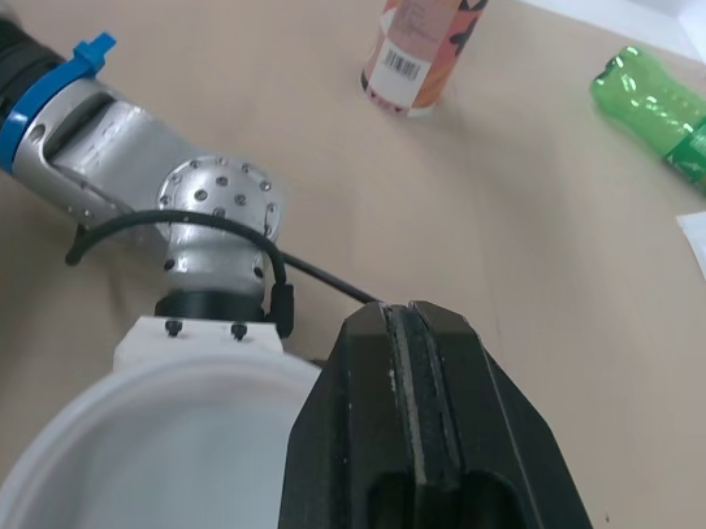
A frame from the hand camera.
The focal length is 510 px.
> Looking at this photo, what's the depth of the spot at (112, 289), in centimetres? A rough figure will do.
27
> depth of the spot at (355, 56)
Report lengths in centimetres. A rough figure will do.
44
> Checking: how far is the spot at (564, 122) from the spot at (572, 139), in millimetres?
22
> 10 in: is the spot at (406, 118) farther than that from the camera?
yep
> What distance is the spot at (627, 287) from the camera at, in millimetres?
383
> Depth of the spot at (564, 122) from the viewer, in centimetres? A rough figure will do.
48
